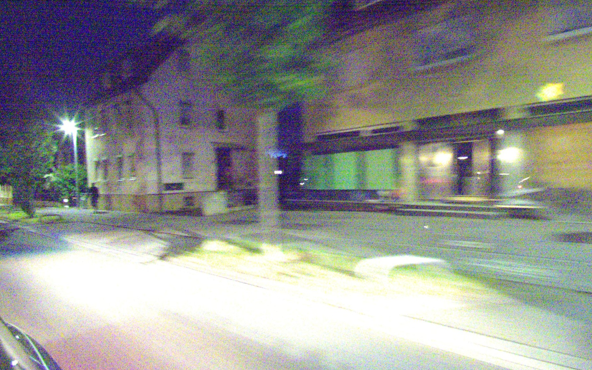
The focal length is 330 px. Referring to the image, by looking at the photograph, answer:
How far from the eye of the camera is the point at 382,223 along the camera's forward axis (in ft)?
33.1

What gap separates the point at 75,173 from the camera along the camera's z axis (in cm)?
2952

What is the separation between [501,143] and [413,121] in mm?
6326

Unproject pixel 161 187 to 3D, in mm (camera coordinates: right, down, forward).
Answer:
(-7597, 115, 18647)

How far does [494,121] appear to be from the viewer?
9.59 m

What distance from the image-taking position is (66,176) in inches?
1117

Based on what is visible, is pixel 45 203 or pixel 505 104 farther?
pixel 45 203

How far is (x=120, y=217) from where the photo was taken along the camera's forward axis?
57.2 ft

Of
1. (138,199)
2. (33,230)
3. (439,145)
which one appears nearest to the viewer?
(439,145)

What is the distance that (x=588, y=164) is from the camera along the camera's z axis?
325 inches

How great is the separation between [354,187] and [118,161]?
50.3 ft

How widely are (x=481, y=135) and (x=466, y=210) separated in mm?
2659

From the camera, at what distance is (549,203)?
8769 millimetres

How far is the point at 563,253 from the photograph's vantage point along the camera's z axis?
218 inches

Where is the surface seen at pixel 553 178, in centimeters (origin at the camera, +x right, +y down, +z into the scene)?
(685, -18, 874)

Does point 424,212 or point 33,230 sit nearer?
point 424,212

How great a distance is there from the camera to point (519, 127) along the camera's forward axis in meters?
9.15

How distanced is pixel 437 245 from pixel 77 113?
25590mm

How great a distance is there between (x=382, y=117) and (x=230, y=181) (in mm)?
12730

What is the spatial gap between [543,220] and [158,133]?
17.7 meters

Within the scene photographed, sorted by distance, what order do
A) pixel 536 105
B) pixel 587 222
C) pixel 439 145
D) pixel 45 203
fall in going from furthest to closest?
pixel 45 203 > pixel 439 145 > pixel 536 105 > pixel 587 222

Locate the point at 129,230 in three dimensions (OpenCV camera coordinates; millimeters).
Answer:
(-6141, 1629, 12214)

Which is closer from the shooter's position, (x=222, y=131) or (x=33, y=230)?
(x=33, y=230)
